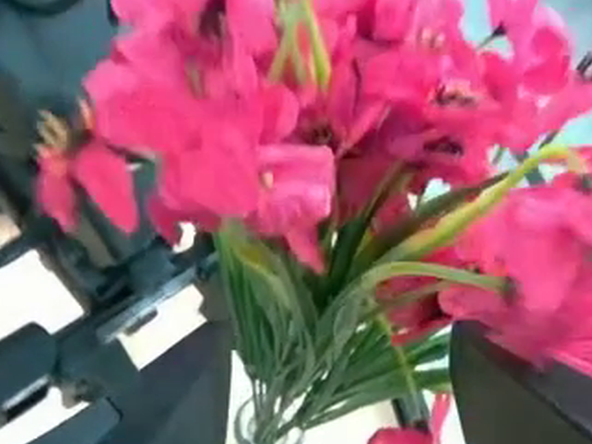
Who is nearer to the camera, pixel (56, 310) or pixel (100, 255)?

pixel (100, 255)

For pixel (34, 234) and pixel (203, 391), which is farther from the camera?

pixel (34, 234)

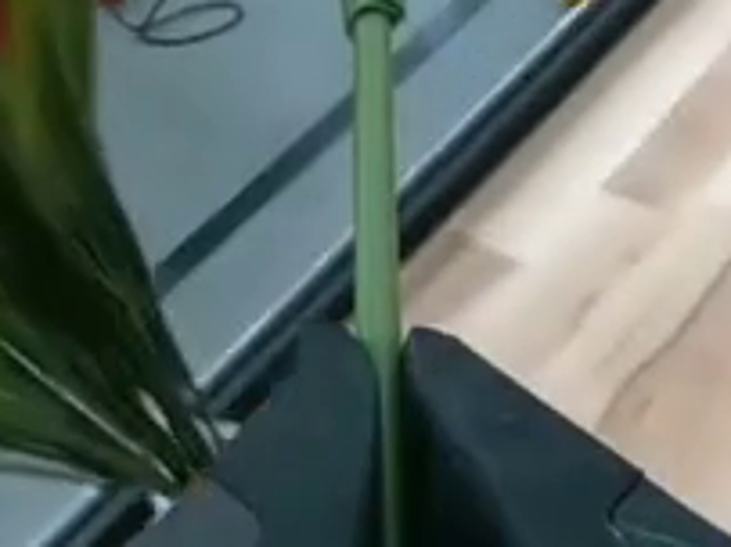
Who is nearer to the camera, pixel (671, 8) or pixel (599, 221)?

pixel (599, 221)

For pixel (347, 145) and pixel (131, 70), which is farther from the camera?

pixel (131, 70)

